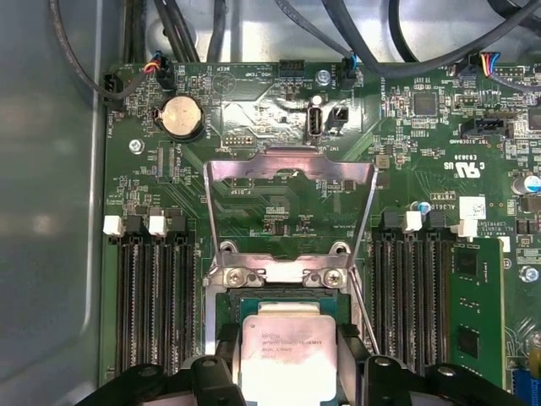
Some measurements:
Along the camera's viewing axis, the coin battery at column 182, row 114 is 6.5 in out.
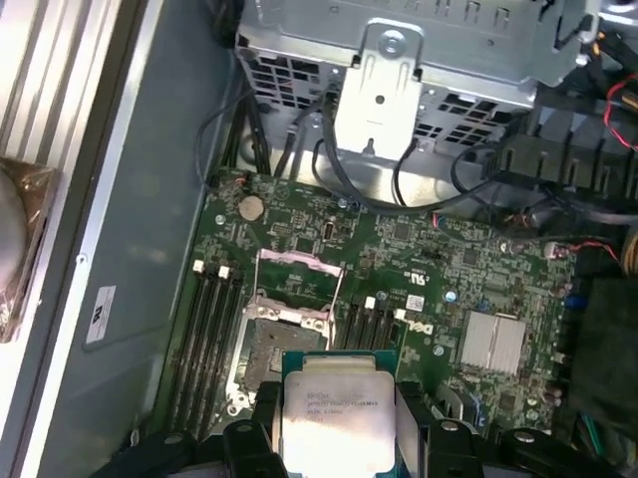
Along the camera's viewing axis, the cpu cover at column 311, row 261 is 12.6 in out.
